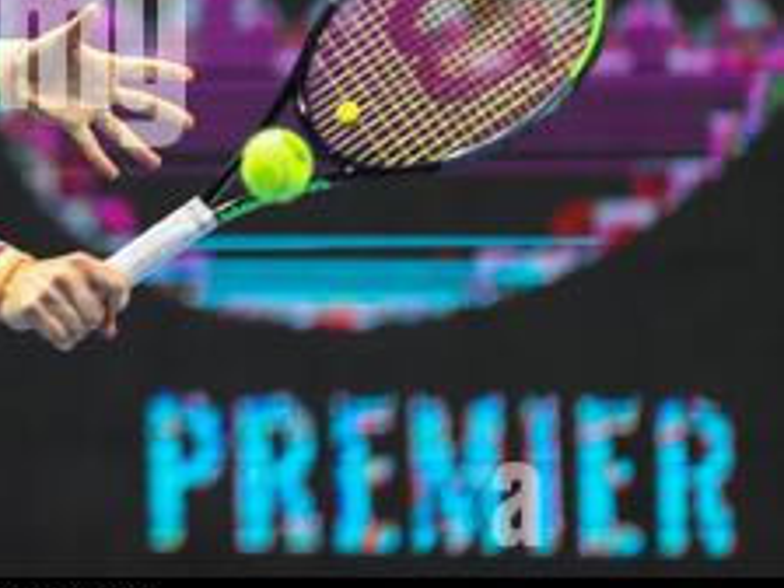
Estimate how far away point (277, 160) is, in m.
6.234
